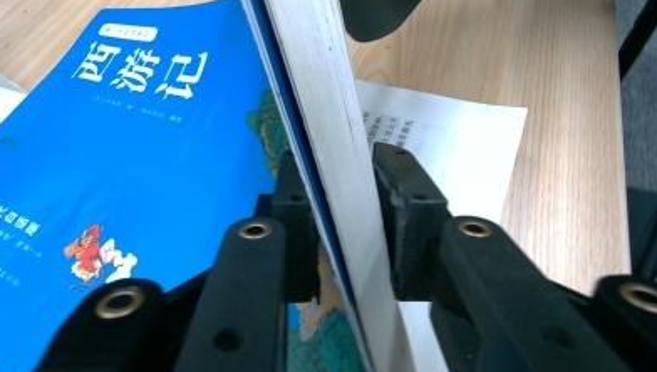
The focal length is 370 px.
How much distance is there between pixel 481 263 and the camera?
0.212 feet

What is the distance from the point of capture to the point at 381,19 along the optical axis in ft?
0.319

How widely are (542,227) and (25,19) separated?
406 mm

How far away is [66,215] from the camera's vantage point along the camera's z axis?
149mm

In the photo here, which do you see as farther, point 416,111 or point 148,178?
point 416,111

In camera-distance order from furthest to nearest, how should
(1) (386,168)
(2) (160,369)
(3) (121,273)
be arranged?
(3) (121,273) > (1) (386,168) > (2) (160,369)

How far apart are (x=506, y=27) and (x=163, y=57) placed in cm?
19.3

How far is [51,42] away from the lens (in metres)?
0.275

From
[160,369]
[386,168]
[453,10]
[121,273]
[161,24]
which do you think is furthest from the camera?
[453,10]

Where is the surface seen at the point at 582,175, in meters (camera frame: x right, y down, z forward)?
(0.111, -0.005, 0.161)

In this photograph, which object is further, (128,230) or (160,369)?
(128,230)

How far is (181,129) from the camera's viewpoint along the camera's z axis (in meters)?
0.164

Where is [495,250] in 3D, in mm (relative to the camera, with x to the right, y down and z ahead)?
(31, 12, 68)

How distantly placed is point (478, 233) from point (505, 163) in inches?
4.22

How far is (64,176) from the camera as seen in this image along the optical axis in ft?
0.523

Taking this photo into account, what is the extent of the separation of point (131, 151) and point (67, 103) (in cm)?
5.6

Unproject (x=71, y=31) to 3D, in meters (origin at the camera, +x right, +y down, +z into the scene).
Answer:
(-0.203, -0.123, 0.279)

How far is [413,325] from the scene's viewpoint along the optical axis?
126mm

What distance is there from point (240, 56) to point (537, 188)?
5.88 inches

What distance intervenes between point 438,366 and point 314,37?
0.355 ft

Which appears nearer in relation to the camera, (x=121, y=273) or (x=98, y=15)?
(x=121, y=273)

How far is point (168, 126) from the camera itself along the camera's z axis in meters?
0.165

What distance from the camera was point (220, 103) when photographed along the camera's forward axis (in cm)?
16.7
